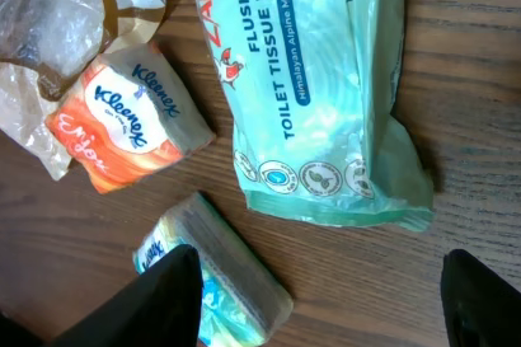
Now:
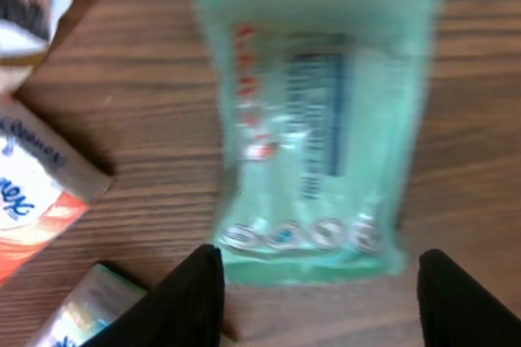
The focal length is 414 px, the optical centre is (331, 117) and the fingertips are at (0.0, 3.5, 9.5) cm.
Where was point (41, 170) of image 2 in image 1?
[156, 117]
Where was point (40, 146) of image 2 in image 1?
[162, 97]
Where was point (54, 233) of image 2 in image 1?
[159, 165]
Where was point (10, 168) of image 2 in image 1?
[138, 108]
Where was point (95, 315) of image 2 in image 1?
[178, 232]
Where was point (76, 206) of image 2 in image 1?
[174, 153]
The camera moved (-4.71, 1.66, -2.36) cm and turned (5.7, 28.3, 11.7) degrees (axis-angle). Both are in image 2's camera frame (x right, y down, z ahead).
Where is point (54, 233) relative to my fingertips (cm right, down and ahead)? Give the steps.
In image 1: (159, 165)
Lens distortion: small
With the camera's turn undone = (159, 165) rotated by (-5.7, -28.3, -11.7) degrees = (-157, 319)
Disparity in x = -157 - 54 = -211 px
Pixels from centre = -157 - 331 = -488 px
Depth = (focal length × move right - pixels from centre × move ahead) / disparity = (414 × (-4.71) - (-488) × (-2.36)) / (-211) = (-1949.94 - 1151.68) / (-211) = -3101.62 / (-211) = 14.7 cm
Right of the camera ≈ -10.0 cm
Down from the camera ≈ 4.2 cm
Offset = (right, down, depth) - fingertips = (-10.0, 4.2, 14.7) - (0.0, 3.5, 9.5) = (-10.0, 0.7, 5.2) cm
If I closed now, would that point be between the fingertips? no
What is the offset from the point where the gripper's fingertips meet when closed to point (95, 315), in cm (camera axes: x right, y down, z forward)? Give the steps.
In image 1: (178, 232)
Lens distortion: small
With the camera's turn undone = (178, 232) rotated by (-5.7, -28.3, -11.7) degrees = (-102, 405)
Disparity in x = -102 - 95 = -197 px
Pixels from centre = -102 - 331 = -433 px
Depth = (focal length × move right - pixels from centre × move ahead) / disparity = (414 × (-4.71) - (-433) × (-2.36)) / (-197) = (-1949.94 - 1021.88) / (-197) = -2971.82 / (-197) = 15.1 cm
Right of the camera = (x - centre x) × depth / focal length = (95 - 331) × 15.1 / 414 = -8.6 cm
Down from the camera = (y - centre y) × depth / focal length = (315 - 117) × 15.1 / 414 = 7.2 cm
Offset = (right, down, depth) - fingertips = (-8.6, 7.2, 15.1) - (0.0, 3.5, 9.5) = (-8.6, 3.7, 5.6) cm
If I closed now, would that point be between the fingertips? no
